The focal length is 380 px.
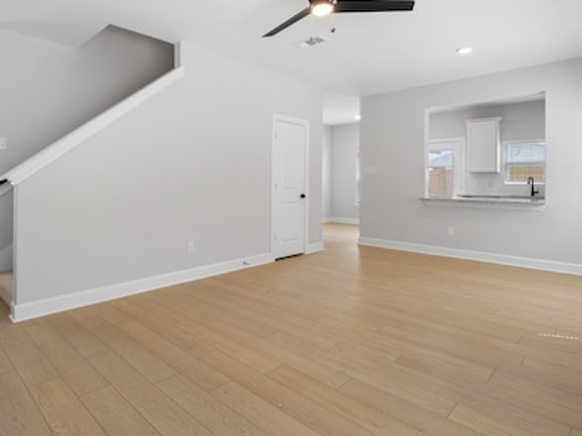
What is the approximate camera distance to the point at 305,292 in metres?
4.08

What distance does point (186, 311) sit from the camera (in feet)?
10.9

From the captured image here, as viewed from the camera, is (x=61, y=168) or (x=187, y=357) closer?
(x=187, y=357)

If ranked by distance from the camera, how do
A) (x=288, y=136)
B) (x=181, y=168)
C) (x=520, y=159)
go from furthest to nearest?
(x=520, y=159), (x=288, y=136), (x=181, y=168)

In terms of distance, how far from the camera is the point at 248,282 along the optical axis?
4371mm

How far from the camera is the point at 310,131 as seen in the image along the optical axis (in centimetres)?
610

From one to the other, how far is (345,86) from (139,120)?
3731 millimetres

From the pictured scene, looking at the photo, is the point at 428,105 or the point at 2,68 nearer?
the point at 2,68

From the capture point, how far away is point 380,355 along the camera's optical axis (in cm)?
273

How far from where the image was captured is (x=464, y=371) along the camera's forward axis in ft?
8.50

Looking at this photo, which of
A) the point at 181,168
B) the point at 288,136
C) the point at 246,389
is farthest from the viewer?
the point at 288,136

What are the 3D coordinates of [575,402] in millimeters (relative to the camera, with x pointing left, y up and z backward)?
(-1449, -945, -2333)

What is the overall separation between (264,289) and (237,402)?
6.76 ft

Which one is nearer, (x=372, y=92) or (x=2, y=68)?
(x=2, y=68)

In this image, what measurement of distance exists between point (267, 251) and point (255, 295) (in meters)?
1.54

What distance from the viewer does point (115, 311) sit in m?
3.22

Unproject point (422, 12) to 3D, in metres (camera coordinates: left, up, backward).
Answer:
(-1.18, 1.91, -3.52)

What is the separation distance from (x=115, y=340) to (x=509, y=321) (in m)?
3.16

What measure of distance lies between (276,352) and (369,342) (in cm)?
70

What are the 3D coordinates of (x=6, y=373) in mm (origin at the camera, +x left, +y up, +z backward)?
(1721, -935, -2133)

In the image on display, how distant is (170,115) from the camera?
3.94 m

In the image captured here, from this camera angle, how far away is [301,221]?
606 centimetres

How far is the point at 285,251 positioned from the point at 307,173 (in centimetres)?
130
